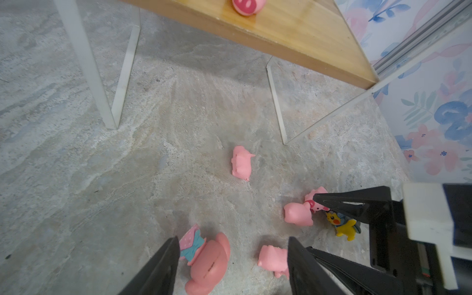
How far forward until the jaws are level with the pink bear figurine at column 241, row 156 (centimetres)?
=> 15
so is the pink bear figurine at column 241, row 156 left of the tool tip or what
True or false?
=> false
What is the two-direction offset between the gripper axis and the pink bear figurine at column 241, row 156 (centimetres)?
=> right: 1 and down: 3
